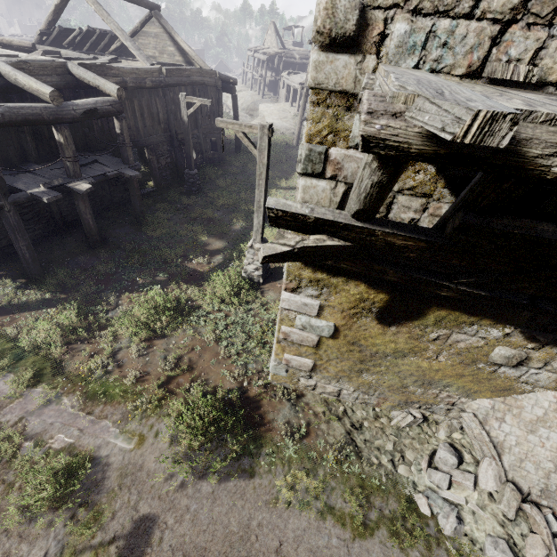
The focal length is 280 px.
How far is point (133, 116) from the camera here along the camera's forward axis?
1354cm

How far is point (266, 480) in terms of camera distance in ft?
17.7

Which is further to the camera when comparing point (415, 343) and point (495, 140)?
point (415, 343)

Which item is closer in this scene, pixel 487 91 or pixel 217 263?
pixel 487 91

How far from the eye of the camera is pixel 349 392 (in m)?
6.51

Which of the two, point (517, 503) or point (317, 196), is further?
point (517, 503)

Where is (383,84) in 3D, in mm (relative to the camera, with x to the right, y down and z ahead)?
(666, -1234, 1810)

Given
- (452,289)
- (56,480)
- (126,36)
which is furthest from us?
(126,36)

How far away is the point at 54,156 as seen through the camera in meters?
11.0

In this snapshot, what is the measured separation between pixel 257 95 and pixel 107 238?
1592 inches

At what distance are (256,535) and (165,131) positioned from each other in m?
17.3

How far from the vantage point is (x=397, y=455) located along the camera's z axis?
5.87 m

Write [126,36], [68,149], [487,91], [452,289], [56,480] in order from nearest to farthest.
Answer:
[487,91]
[452,289]
[56,480]
[68,149]
[126,36]

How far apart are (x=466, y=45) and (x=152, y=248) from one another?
11511mm

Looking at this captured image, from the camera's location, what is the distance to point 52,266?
10377 millimetres

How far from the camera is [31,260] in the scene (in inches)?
368

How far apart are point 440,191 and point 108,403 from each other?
24.9 ft

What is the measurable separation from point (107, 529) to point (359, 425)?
4.98m

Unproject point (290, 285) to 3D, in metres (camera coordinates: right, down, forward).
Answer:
(0.21, 0.11, 4.95)

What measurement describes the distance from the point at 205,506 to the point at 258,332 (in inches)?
160

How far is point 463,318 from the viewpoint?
452 cm

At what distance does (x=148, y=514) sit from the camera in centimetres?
489

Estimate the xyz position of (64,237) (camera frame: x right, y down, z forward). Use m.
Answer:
(-8.91, -1.73, 11.81)
